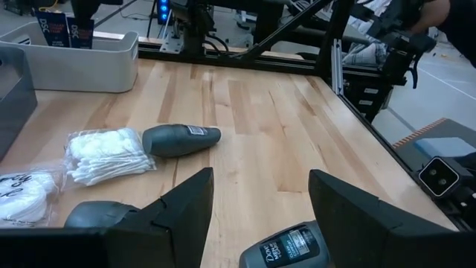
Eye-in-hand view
- What distance is the dark grey tube at x=288, y=249 from the camera at? Answer in a sentence.
- It's about 21.5 centimetres away.
- In the left-right direction, how far is the dark grey tube at x=288, y=249 from the fingers? Tell me briefly.
- Something like 3.3 centimetres right.
- In the wrist image, what vertical offset does the dark grey tube at x=288, y=249 have from the end effector's pointing axis? Tell me briefly.
- A correction of 11.3 centimetres down.
